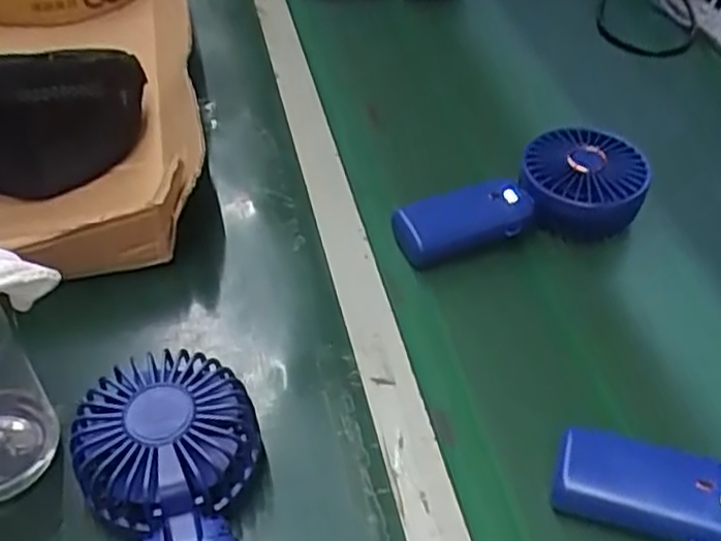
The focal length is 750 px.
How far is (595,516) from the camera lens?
1.205 feet

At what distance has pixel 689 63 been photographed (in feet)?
2.486

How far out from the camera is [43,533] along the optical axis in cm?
34.6

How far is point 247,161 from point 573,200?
0.762 feet

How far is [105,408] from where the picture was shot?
1.138 ft

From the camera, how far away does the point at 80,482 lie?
1.116 feet

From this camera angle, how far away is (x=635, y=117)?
2.452 ft

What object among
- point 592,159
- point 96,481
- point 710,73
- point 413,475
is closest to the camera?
point 96,481

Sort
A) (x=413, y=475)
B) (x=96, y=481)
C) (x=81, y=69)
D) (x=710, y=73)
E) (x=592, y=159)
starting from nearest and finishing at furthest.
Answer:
(x=96, y=481) → (x=413, y=475) → (x=81, y=69) → (x=592, y=159) → (x=710, y=73)

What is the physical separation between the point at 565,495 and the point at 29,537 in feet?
0.839

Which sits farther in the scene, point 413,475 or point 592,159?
point 592,159

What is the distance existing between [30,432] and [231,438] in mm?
112

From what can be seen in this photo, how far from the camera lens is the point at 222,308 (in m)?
0.495

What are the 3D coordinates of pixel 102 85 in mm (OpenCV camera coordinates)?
(-171, -123, 497)

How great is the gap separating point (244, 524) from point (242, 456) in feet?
0.103

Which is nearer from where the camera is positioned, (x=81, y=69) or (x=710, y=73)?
(x=81, y=69)

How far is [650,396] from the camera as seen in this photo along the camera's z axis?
576mm

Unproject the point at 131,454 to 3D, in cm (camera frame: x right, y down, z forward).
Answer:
(-10.3, 8.3, 33.6)

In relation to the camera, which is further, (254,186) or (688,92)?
(688,92)

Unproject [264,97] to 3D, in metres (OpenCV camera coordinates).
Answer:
(-0.096, -0.174, 0.755)

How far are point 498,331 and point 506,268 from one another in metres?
0.048

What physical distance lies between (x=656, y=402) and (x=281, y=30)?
16.35 inches

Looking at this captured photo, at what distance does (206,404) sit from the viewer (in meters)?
0.359
